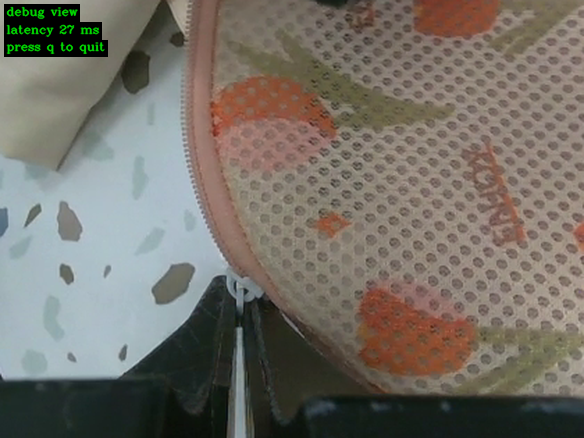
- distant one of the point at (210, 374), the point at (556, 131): the point at (556, 131)
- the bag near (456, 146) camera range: 133 millimetres
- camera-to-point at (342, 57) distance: 135 millimetres
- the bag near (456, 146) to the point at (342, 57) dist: 35 millimetres
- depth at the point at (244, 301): 125 millimetres
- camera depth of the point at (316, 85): 132 millimetres
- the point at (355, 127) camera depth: 132 millimetres
